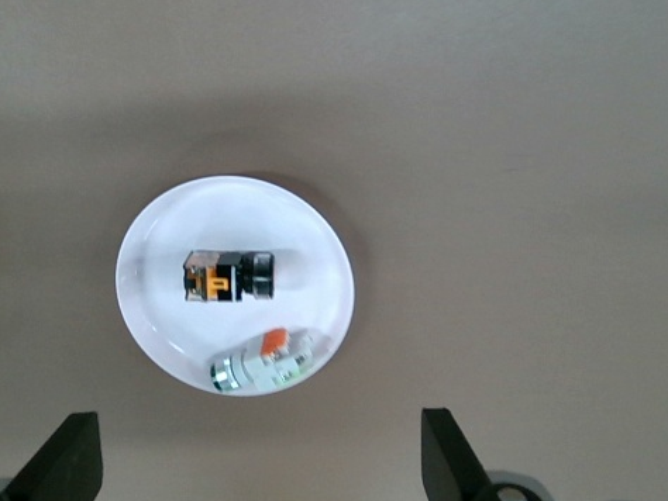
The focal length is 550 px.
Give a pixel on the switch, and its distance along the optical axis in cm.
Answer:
(226, 277), 39.4 cm

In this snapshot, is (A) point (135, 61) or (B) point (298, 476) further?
(B) point (298, 476)

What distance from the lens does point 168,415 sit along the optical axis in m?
0.481

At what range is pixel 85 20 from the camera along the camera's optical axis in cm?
36.6

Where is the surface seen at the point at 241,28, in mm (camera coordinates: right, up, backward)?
(-64, 155, -369)

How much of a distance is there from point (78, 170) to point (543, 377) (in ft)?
1.337

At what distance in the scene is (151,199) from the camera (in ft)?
1.354

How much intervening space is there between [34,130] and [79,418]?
1.080 feet

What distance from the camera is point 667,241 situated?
0.422m

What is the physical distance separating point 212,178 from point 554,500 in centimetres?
41.1

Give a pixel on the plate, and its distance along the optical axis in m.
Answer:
(159, 292), 0.433 m

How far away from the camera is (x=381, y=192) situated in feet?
1.345

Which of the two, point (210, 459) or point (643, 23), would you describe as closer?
point (643, 23)

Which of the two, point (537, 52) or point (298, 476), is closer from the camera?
point (537, 52)

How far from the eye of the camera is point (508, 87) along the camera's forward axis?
383 mm

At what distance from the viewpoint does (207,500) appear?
0.513 m

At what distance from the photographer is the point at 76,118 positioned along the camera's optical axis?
1.281 feet

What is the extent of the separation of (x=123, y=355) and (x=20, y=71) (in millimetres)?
242

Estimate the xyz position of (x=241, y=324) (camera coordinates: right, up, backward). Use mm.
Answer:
(-76, -60, -445)
